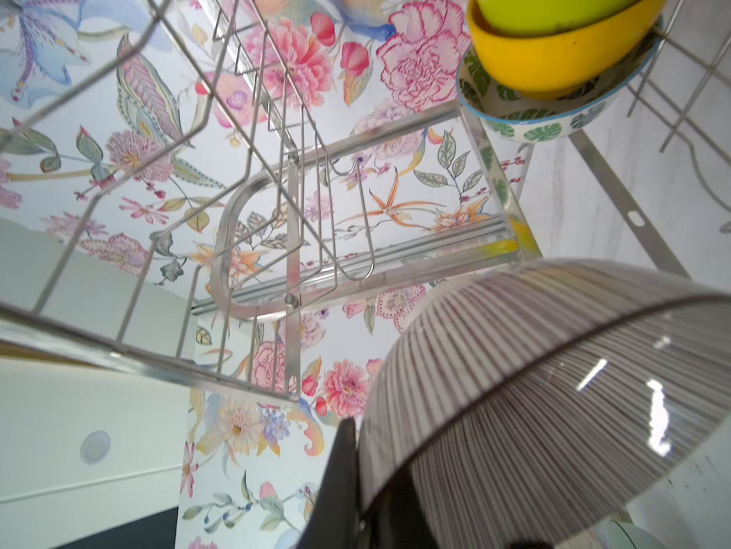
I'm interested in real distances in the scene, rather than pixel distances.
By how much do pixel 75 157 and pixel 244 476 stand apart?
0.712 m

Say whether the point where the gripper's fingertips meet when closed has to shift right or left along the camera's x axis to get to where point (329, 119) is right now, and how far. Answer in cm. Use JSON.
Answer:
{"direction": "left", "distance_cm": 5.5}

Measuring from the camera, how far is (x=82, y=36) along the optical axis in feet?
1.101

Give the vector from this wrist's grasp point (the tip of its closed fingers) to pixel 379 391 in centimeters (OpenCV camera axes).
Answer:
(0.6, -1.7, -1.4)

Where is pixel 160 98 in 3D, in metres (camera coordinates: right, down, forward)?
(-0.284, -0.228, 0.410)

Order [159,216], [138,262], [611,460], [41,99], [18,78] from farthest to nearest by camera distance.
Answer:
[138,262] → [159,216] → [41,99] → [18,78] → [611,460]

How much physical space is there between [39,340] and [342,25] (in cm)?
41.9

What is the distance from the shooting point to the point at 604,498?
0.117m

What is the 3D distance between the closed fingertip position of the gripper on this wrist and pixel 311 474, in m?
0.743

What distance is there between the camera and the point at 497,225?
0.773 metres

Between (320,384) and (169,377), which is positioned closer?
(169,377)

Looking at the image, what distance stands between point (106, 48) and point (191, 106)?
0.101 m

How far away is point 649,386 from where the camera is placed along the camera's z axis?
110 mm

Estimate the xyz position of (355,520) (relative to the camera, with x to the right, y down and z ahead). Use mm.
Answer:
(-2, 45, 62)

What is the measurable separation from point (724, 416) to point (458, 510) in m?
0.090

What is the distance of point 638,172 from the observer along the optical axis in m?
0.298

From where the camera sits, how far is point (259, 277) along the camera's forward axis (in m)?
0.872

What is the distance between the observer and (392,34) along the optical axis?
0.382 m

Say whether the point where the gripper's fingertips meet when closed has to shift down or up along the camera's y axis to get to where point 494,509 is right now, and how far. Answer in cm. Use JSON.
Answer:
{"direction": "down", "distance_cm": 3.9}

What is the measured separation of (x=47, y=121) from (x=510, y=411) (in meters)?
0.632

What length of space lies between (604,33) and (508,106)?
0.254 ft

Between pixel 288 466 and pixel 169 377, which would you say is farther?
pixel 288 466

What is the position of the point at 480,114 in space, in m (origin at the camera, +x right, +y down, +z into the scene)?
(0.082, -0.107, 0.215)

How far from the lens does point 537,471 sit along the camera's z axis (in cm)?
12.8

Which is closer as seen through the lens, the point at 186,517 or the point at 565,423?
the point at 565,423

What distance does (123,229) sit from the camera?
0.630 metres

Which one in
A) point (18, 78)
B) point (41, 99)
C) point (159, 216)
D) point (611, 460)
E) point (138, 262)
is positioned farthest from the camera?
point (138, 262)
